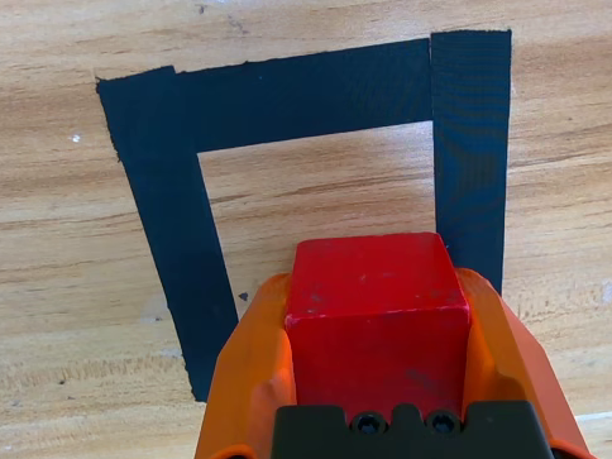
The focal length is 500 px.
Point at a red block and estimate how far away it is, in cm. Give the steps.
Pixel: (377, 309)
Opposite edges: (287, 333), (469, 321)
Apparent size = √((469 − 287)² + (333 − 321)²) = 182 px
True size ≈ 4.1 cm
Depth = focal length × true size ÷ apparent size = 500 × 4.1 ÷ 182 = 11.3 cm
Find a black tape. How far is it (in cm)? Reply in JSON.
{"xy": [167, 118], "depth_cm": 12.6}
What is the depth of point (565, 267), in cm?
15.0
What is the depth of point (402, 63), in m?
0.123
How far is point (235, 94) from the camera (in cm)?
12.4
